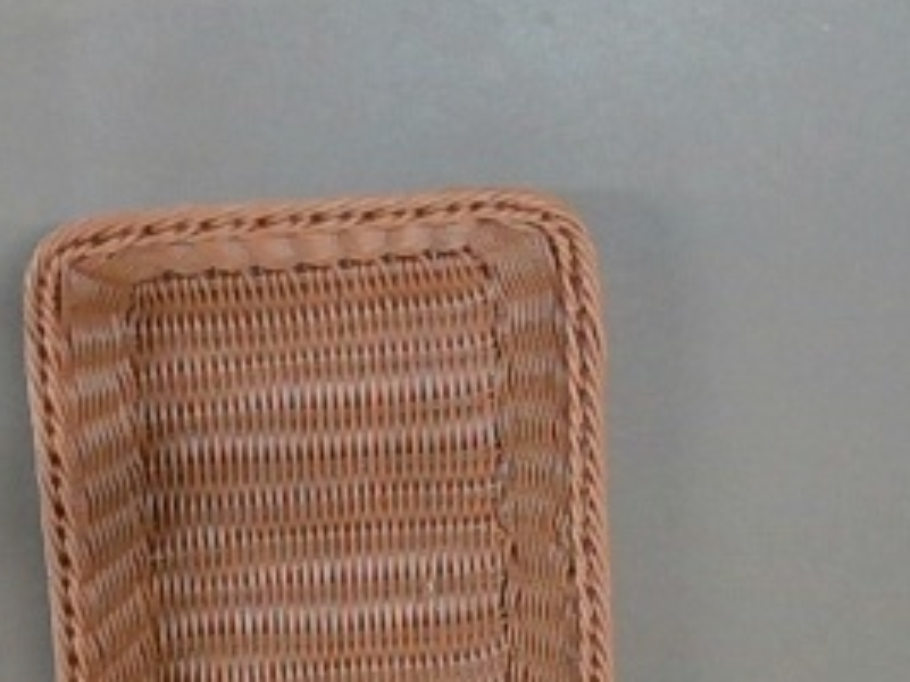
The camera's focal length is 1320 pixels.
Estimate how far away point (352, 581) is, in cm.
63.0
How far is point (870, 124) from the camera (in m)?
0.617
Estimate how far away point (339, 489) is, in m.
0.626
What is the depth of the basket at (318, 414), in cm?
56.7
